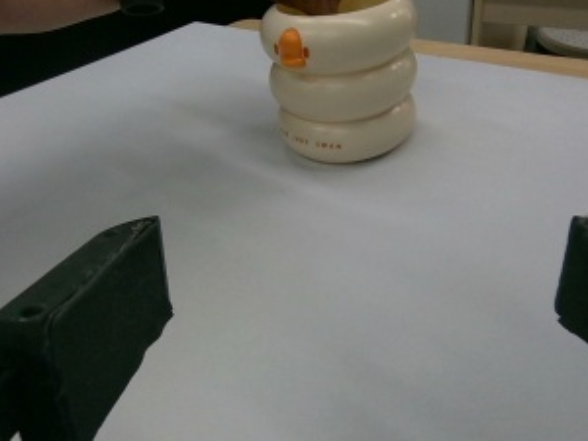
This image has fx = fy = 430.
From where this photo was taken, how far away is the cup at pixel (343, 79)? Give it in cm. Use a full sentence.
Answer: Measured from the camera, the cup at pixel (343, 79) is 26.3 cm away.
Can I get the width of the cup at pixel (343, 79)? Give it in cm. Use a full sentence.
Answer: The true width of the cup at pixel (343, 79) is 9.8 cm.
